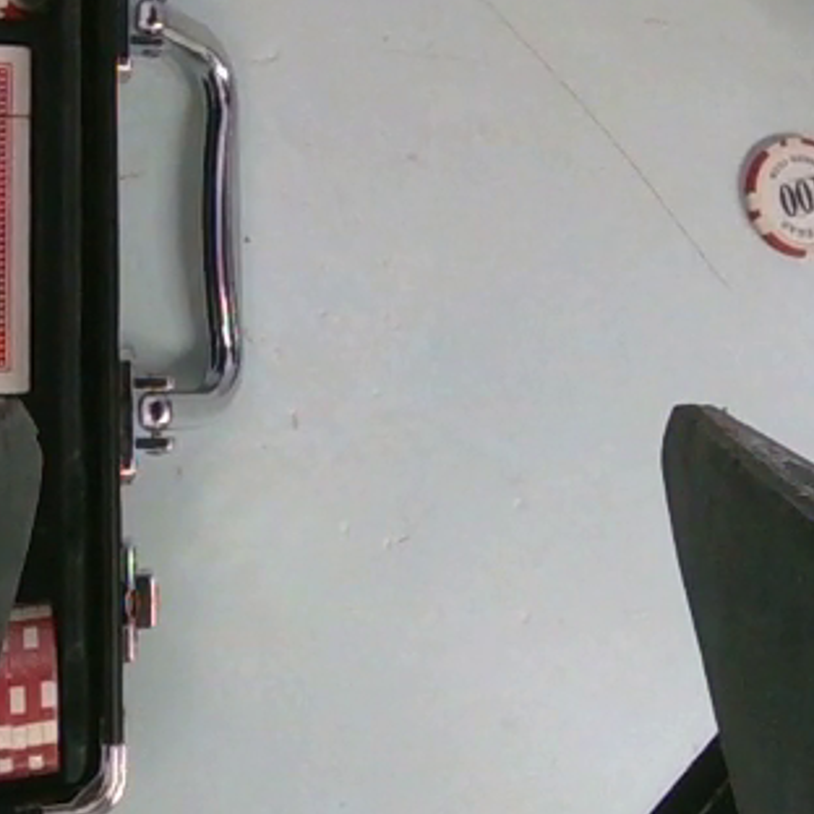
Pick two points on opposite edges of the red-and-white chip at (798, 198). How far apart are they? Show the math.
True span ≈ 4.0 cm
Edge pixels: (798, 136), (798, 256)
Span in the image = 256 - 136 = 120 px
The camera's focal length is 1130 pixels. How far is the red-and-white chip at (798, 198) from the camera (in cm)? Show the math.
Depth = focal length * true span / span in the image = 1130 * 4.0 / 120 = 37.7 cm
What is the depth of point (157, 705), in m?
0.304
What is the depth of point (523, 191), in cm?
34.9
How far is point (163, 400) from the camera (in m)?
0.286
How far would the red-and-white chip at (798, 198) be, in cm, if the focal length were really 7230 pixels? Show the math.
Depth = focal length * true span / span in the image = 7230 * 4.0 / 120 = 241.0 cm
